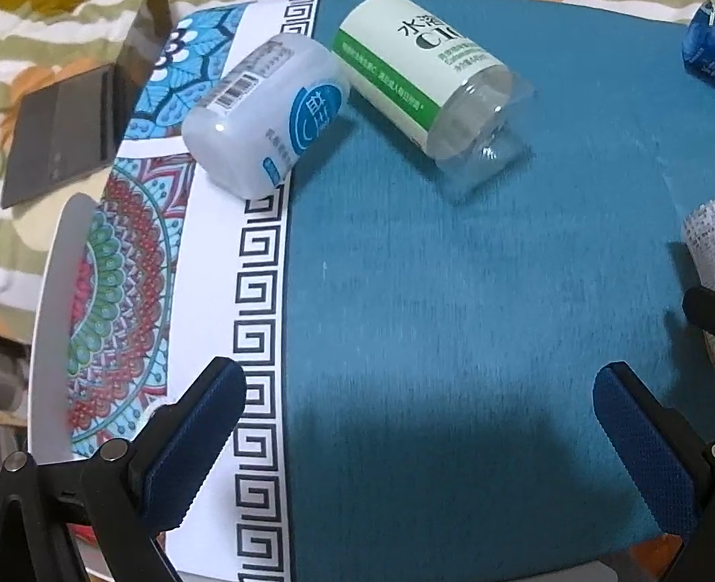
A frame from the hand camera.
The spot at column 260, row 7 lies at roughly 28.9cm from the camera.
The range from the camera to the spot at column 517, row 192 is 21.5cm.
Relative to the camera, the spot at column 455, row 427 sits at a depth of 18.2cm.
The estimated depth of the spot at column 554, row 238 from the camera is 20.5cm.
